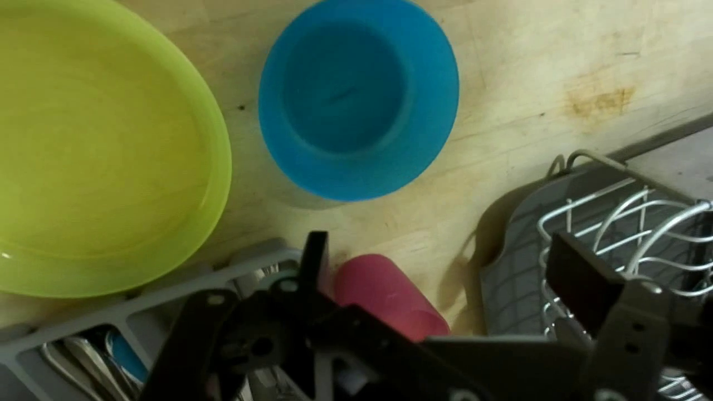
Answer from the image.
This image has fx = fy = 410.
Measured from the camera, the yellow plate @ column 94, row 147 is 24.6 centimetres away.
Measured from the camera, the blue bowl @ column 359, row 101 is 27.9 centimetres away.
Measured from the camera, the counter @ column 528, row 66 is 30.5 centimetres away.
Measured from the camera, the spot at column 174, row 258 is 27.4 centimetres away.
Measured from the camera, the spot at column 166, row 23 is 22.9 centimetres away.
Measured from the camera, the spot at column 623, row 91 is 33.9 centimetres away.
